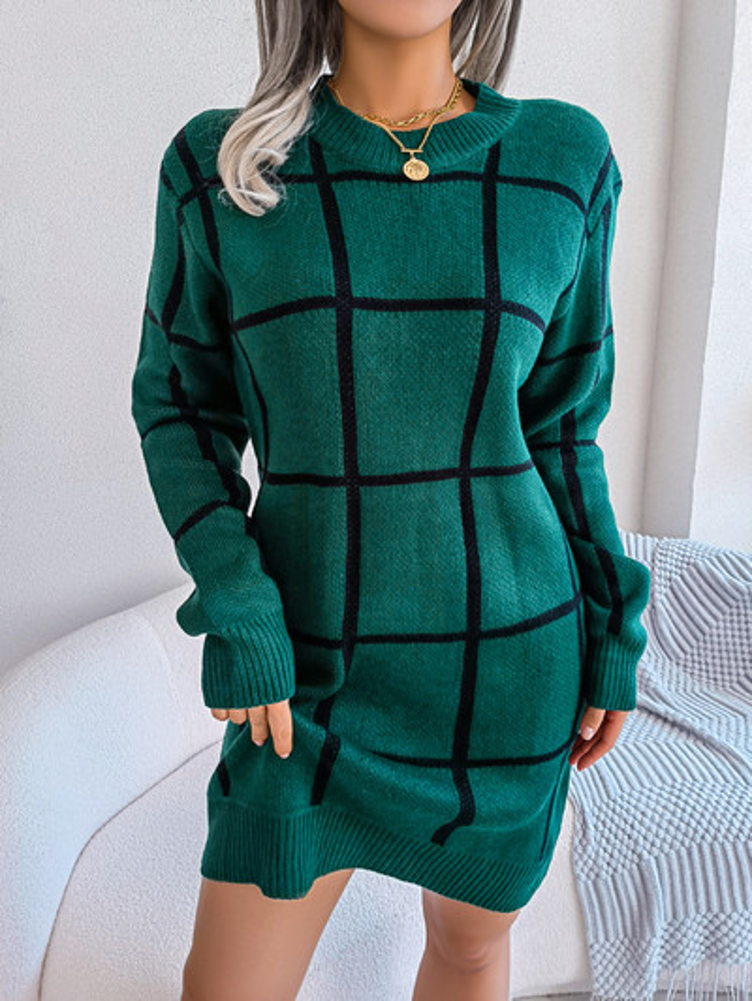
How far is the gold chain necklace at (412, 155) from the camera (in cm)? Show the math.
Edge pixels: (332, 91), (464, 91)
Real size ≈ 12.9 cm
Apparent size = 464 − 332 = 132 px
Focal length ≈ 780 px
Depth = focal length × real size / apparent size = 780 × 12.9 / 132 = 76.2 cm
